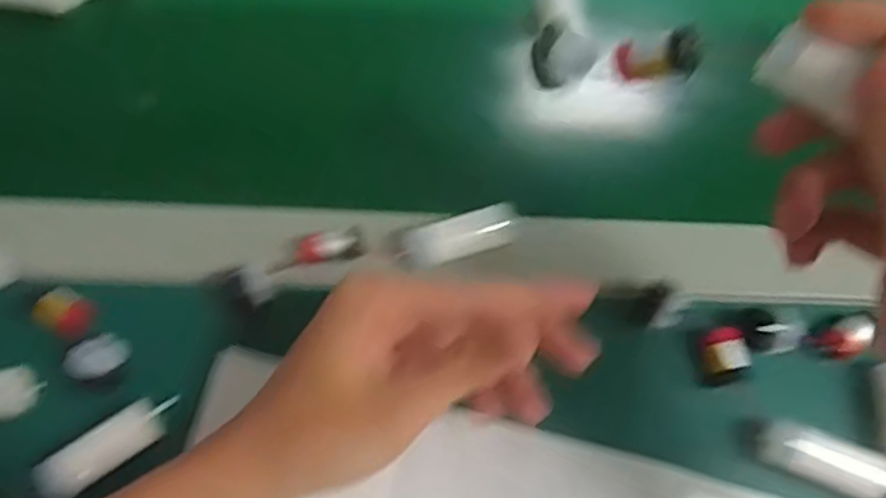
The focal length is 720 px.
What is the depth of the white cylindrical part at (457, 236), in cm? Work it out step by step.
Endpoints: (397, 255), (518, 219)
Real size: about 6.2 cm
Apparent size = sqrt((518 - 397)^2 + (255 - 219)^2) = 126 px
Depth = focal length * real size / apparent size = 720 * 6.2 / 126 = 35.4 cm
